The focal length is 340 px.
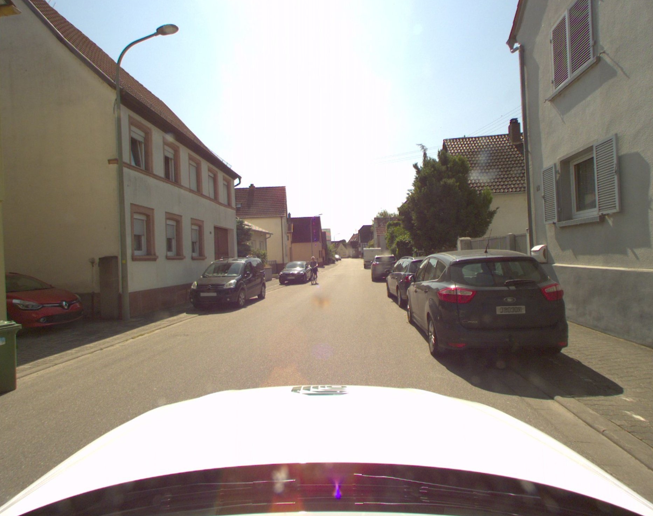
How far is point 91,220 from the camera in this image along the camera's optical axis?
32.0ft

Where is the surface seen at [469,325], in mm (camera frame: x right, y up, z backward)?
(1916, -910, -4698)

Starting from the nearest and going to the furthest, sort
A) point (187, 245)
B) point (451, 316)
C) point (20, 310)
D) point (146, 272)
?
point (451, 316) → point (20, 310) → point (146, 272) → point (187, 245)

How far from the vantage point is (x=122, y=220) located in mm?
9394

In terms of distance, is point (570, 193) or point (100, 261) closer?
point (570, 193)

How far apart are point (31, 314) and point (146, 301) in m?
3.42

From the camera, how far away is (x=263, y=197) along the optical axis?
41568 millimetres

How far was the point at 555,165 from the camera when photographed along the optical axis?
7.13 m

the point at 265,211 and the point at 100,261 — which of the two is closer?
the point at 100,261

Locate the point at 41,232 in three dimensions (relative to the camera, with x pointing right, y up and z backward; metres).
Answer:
(-8.65, 0.76, -9.93)

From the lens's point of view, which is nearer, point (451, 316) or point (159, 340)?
point (451, 316)

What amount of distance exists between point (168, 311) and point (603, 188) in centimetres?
1167

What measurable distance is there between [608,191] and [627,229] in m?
0.67

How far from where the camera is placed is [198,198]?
14.8m

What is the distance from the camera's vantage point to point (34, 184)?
9.94 metres

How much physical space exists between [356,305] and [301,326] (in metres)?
3.42

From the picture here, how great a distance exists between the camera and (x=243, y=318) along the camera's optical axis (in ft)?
30.5

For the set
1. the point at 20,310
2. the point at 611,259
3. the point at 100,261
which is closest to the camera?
the point at 611,259

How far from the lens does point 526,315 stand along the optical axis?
4531mm

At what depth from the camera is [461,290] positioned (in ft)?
15.6

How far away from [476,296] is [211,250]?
1356 cm

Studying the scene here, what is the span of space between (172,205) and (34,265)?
4617mm

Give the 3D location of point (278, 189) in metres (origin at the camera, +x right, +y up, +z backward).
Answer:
(-6.22, 8.48, -42.62)
